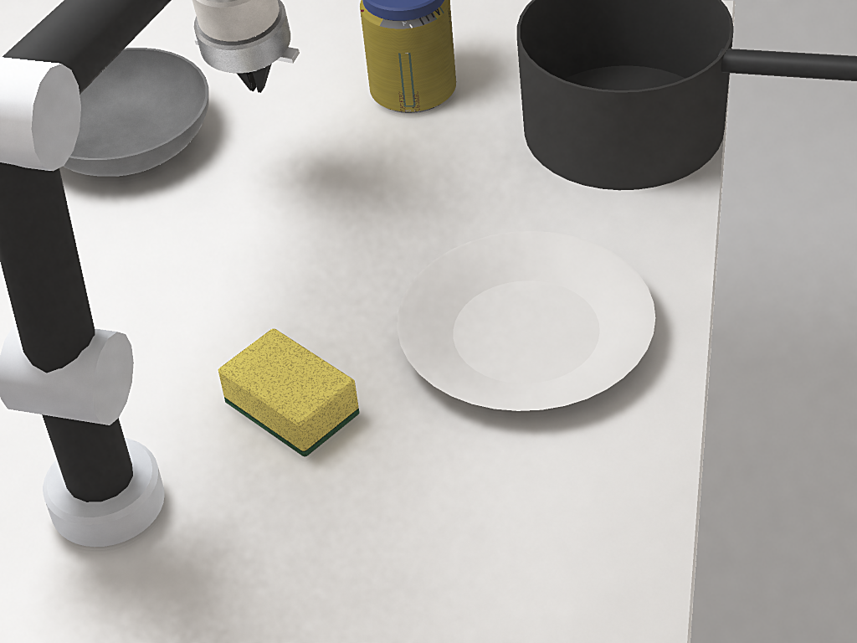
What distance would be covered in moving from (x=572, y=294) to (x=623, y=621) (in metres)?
0.347

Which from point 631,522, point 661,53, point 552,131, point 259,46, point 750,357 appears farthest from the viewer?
point 750,357

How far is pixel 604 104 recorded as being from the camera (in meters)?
1.545

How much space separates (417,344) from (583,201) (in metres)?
0.248

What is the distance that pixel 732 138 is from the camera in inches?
111.93

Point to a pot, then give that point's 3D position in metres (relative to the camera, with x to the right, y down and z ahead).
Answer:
(633, 59), at (0.206, -0.263, 1.740)

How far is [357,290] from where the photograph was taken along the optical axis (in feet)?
5.058

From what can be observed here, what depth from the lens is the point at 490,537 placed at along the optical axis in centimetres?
133.0

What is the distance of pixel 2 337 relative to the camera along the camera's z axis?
153.2 centimetres

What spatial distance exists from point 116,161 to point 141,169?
1.28 inches

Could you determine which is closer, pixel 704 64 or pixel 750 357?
pixel 704 64

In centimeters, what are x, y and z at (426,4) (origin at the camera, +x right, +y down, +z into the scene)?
(-0.2, -30.0, 164.0)

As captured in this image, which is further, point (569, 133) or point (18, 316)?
point (569, 133)

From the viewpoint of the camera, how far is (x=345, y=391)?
1402mm

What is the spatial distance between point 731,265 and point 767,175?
8.86 inches

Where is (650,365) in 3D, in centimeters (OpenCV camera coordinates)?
(18.6, 3.7, 144.9)

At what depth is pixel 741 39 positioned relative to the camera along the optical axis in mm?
3038

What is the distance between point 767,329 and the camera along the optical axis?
252.1 cm

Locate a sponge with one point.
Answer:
(289, 392)
